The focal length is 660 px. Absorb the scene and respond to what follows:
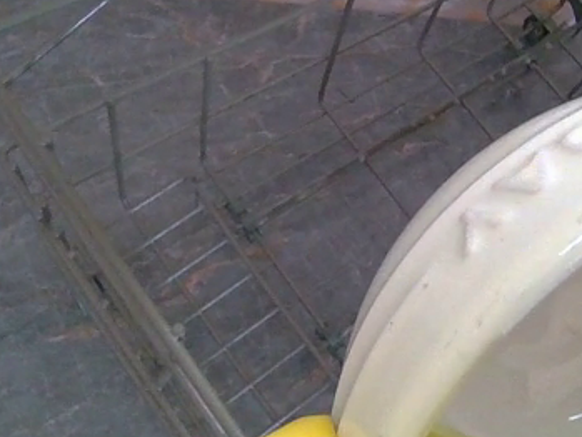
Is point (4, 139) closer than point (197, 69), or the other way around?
point (4, 139)

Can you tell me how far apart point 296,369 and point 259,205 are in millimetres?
131

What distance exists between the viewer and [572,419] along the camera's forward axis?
131 millimetres

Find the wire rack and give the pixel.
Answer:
[222,140]

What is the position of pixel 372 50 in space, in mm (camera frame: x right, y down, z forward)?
(77, -157, 606)

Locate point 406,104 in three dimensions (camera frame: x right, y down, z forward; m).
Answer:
(0.105, -0.103, 0.585)

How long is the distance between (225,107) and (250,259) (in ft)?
0.438

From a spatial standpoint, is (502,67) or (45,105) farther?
(502,67)

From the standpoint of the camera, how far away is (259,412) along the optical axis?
0.459m

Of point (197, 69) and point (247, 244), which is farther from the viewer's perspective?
point (197, 69)

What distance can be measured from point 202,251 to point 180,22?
21.7cm

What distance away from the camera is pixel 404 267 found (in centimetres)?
8.2

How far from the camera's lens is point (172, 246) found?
1.646 ft

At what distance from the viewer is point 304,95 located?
574mm

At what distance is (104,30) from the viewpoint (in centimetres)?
57.4

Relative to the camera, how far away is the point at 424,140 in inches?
22.52

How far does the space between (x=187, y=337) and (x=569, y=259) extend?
1.413 feet

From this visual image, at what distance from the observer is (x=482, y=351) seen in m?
0.066
